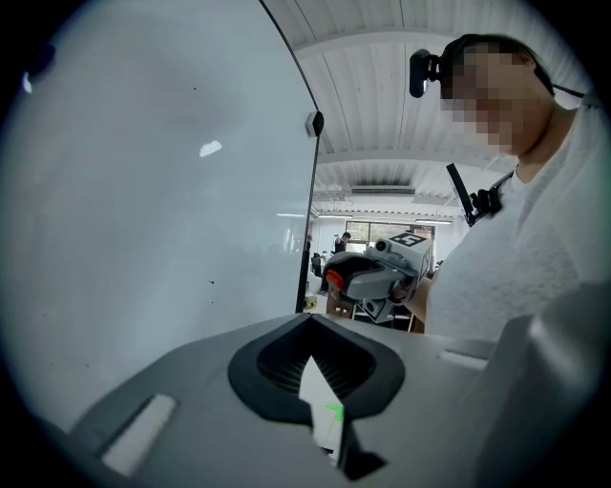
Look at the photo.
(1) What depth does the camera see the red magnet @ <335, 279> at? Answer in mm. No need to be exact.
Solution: 156 millimeters
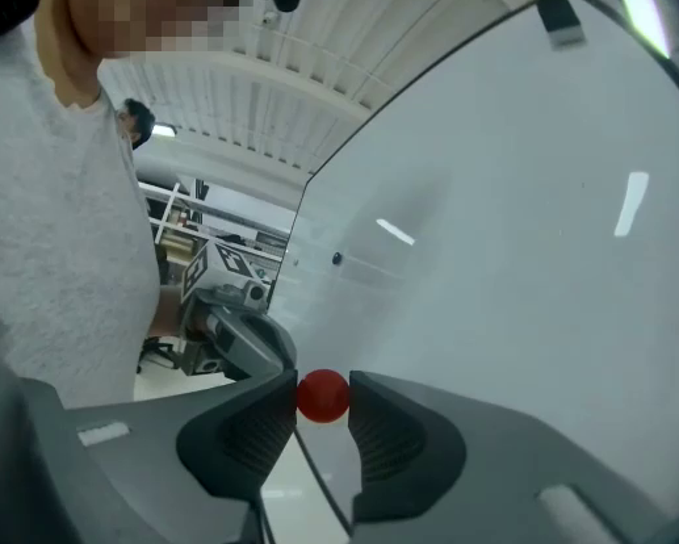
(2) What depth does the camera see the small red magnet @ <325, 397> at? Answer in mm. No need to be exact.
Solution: 98 millimeters
